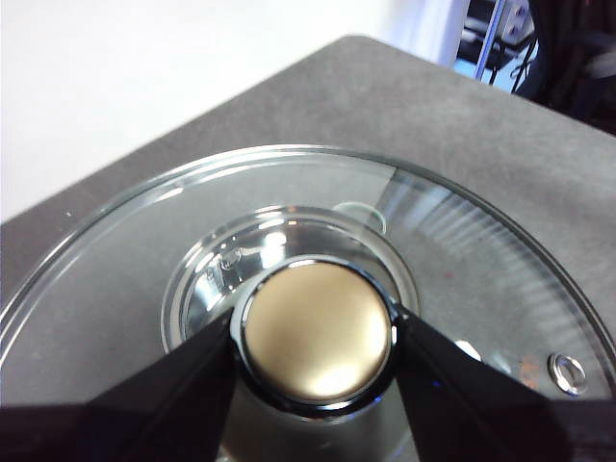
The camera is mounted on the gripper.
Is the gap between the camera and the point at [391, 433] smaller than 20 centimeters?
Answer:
Yes
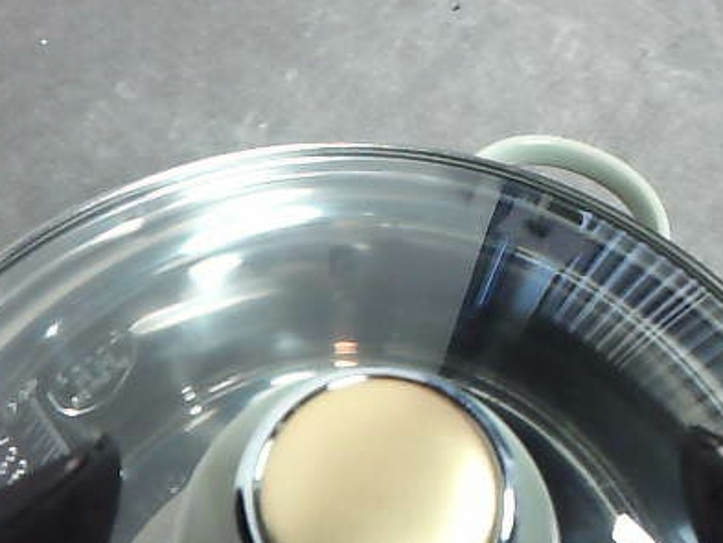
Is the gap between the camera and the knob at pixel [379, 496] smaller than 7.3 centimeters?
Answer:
No
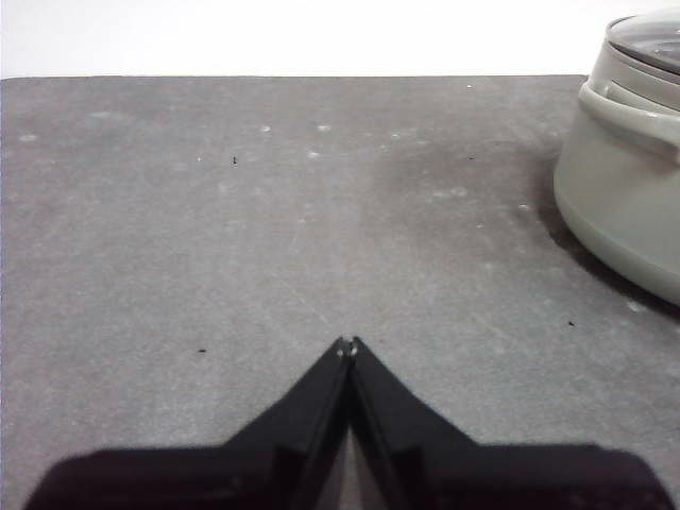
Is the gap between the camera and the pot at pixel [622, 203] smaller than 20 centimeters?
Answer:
No
